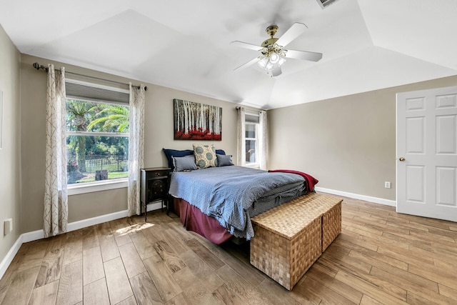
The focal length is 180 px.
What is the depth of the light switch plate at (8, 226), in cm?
172.6
